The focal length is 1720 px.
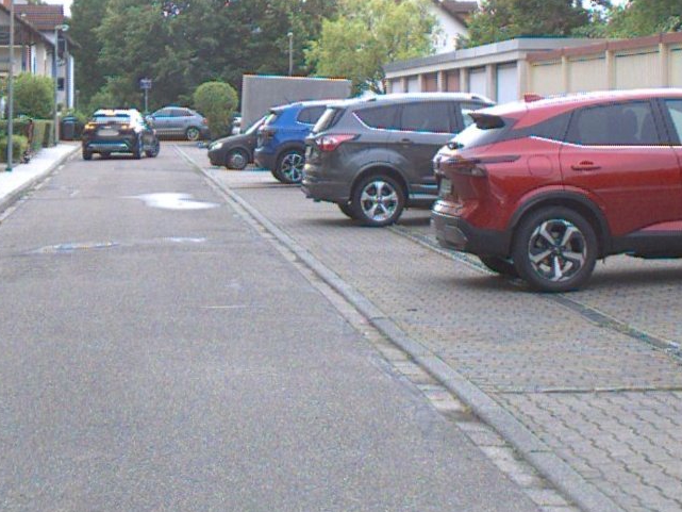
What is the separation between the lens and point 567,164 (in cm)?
1490

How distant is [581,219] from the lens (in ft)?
49.0

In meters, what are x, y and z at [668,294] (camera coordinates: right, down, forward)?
(2.62, 0.28, 14.26)

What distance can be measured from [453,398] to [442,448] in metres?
1.50

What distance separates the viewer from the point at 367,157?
23167 mm

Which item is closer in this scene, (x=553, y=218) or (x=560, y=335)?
(x=560, y=335)

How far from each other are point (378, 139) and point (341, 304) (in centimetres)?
978

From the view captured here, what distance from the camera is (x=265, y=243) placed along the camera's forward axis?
763 inches

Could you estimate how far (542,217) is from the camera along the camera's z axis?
48.9 feet

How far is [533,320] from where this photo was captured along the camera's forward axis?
1284 cm

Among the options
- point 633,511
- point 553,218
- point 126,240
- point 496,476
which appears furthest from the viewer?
point 126,240

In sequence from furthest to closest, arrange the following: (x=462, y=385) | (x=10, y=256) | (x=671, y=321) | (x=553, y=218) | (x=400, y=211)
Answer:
(x=400, y=211)
(x=10, y=256)
(x=553, y=218)
(x=671, y=321)
(x=462, y=385)

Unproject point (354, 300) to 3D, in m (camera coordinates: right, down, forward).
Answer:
(0.10, 0.33, 13.94)

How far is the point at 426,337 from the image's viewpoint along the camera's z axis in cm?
1178

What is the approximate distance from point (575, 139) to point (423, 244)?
4784mm

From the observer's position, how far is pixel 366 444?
26.1ft

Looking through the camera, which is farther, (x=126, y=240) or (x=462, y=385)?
(x=126, y=240)

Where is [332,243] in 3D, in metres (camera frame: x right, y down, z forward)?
(-0.10, -0.14, 19.66)

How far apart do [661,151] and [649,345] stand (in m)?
3.89

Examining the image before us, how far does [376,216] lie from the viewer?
23.3 meters

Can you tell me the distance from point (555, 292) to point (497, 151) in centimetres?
126

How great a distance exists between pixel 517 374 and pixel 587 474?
260 cm

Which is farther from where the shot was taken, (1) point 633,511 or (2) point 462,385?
(2) point 462,385
